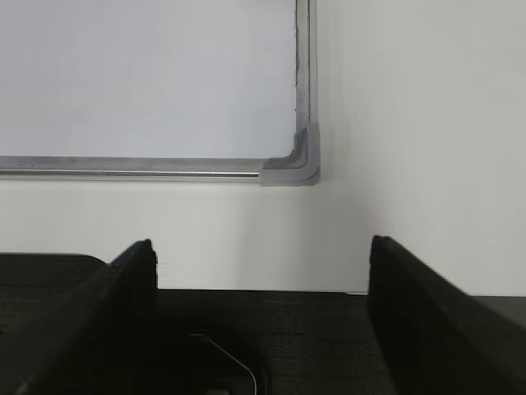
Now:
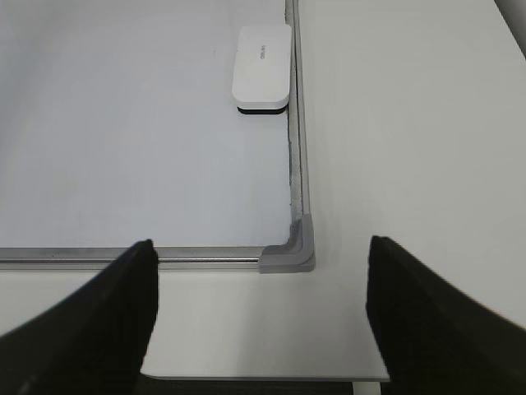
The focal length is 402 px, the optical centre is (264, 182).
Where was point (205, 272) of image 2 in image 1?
[201, 185]
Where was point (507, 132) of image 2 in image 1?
out of view
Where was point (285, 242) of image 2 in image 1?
[289, 154]
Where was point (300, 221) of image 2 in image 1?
[306, 131]
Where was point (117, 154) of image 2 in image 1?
[91, 42]
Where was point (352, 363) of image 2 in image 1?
[355, 280]
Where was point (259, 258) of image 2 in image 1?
[259, 173]
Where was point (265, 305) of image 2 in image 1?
[266, 221]
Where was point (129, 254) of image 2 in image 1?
on the gripper
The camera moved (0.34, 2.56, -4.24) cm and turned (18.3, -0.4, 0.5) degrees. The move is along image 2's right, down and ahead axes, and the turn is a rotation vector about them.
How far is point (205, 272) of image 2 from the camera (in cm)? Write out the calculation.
Match in image 1: (201, 185)
Lens distortion: small
With the camera's turn undone = (201, 185) rotated by (-18.3, 0.4, -0.5) degrees = (201, 319)
Disparity in y = 319 - 272 = 47 px
Pixels from centre = 319 - 182 = 137 px
Depth = (focal length * move down - pixels from centre * move ahead) / disparity = (402 * 2.56 - 137 * (-4.24)) / 47 = (1029.12 - (-580.88)) / 47 = 1610 / 47 = 34.3 cm
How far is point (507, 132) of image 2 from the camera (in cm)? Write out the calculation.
Match in image 1: out of view, so can't triangulate
Depth ~ 41.3 cm
